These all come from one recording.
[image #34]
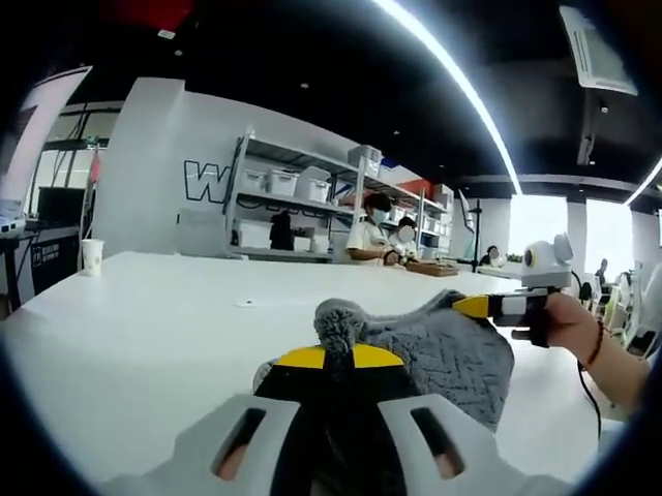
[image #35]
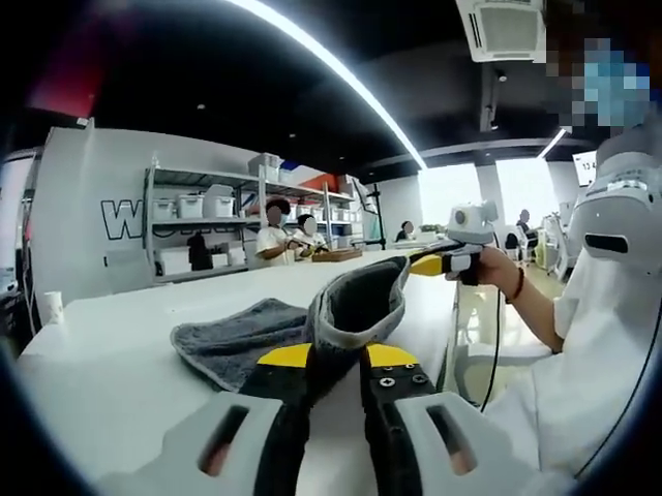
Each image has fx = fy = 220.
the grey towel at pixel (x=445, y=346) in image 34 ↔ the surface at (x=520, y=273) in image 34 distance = 3.61 m
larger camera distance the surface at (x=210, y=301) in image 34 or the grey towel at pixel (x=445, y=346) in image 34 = The surface at (x=210, y=301) in image 34
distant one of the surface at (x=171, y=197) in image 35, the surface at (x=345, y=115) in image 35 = The surface at (x=345, y=115) in image 35
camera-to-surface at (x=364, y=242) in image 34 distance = 1.74 m
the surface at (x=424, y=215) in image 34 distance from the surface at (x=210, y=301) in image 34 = 4.22 m
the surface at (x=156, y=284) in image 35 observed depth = 1.47 m
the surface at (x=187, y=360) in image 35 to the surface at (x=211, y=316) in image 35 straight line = 0.25 m
